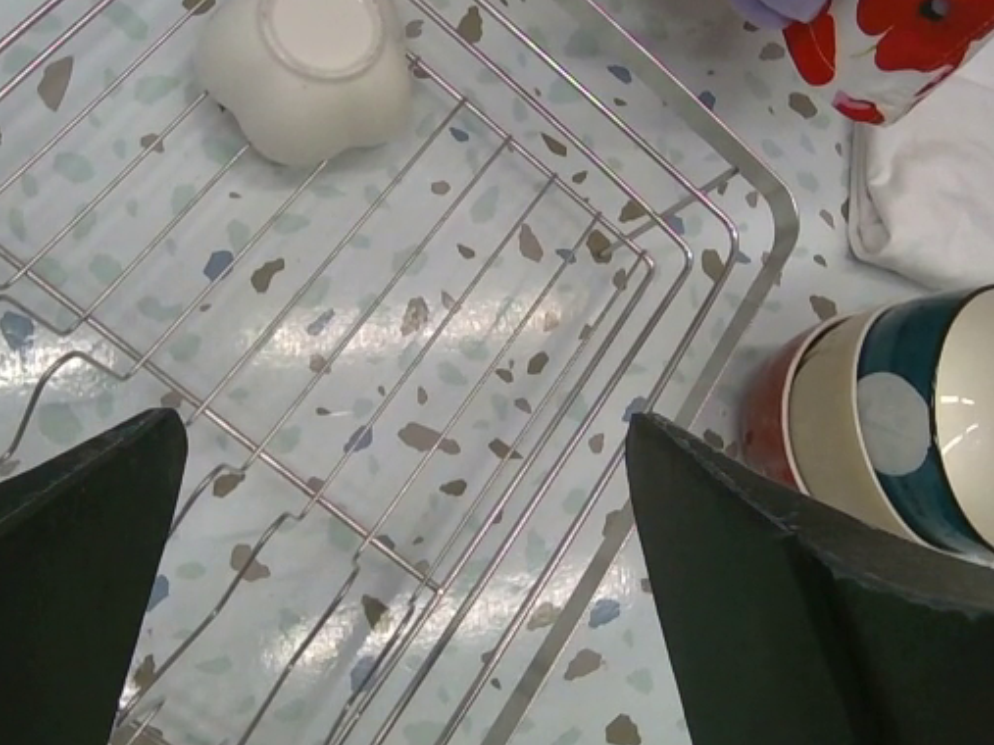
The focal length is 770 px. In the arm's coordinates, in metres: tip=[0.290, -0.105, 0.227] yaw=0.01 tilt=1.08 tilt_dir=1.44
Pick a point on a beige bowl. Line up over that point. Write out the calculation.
Beige bowl: at (828, 442)
Going straight down, the gripper lands at: (298, 454)
Error right in the image ≈ 0.218 m
Error up in the image ≈ 0.005 m
Image right, in the arm's axes = (cos(yaw), sin(yaw)) = (cos(0.01), sin(0.01)) = (1.000, 0.010)
Image up, in the arm's axes = (-sin(yaw), cos(yaw)) = (-0.010, 1.000)
Move = error right × image right + error up × image up = 0.218 × (1.000, 0.010) + 0.005 × (-0.010, 1.000) = (0.218, 0.007) m
New position = tip + move = (0.290, -0.105) + (0.218, 0.007) = (0.508, -0.098) m
Length of the move = √(0.218² + 0.007²) = 0.218 m
Already lined up (within 0.02 m)? 0.218 ≥ 0.02, so no
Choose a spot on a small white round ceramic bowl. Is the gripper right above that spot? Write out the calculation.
Small white round ceramic bowl: at (300, 55)
Going straight down, the gripper lands at: (298, 454)
Error right in the image ≈ -0.012 m
Error up in the image ≈ 0.159 m
Image right, in the arm's axes = (cos(yaw), sin(yaw)) = (cos(0.01), sin(0.01)) = (1.000, 0.010)
Image up, in the arm's axes = (-sin(yaw), cos(yaw)) = (-0.010, 1.000)
Move = error right × image right + error up × image up = -0.012 × (1.000, 0.010) + 0.159 × (-0.010, 1.000) = (-0.014, 0.159) m
New position = tip + move = (0.290, -0.105) + (-0.014, 0.159) = (0.276, 0.054) m
Length of the move = √((-0.014)² + 0.159²) = 0.160 m
Lined up (within 0.02 m)? 0.160 ≥ 0.02, so no
